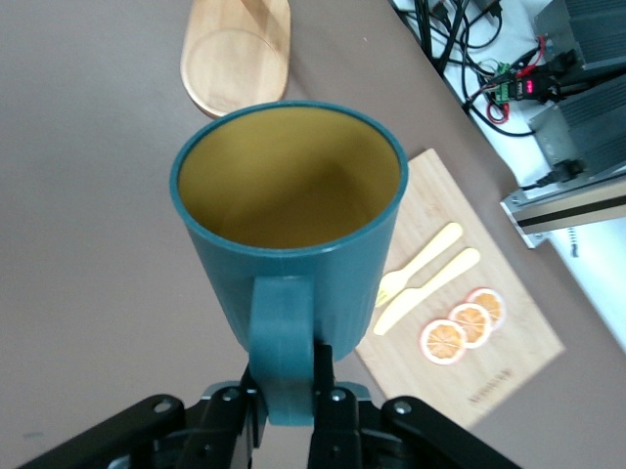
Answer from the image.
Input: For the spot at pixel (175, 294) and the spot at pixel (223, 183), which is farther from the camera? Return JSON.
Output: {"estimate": "spot at pixel (175, 294)"}
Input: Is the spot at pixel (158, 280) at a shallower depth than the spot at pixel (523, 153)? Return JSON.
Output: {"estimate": true}
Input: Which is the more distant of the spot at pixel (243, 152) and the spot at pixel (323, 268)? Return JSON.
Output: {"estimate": "spot at pixel (243, 152)"}
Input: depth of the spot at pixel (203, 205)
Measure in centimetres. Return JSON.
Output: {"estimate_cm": 14.5}
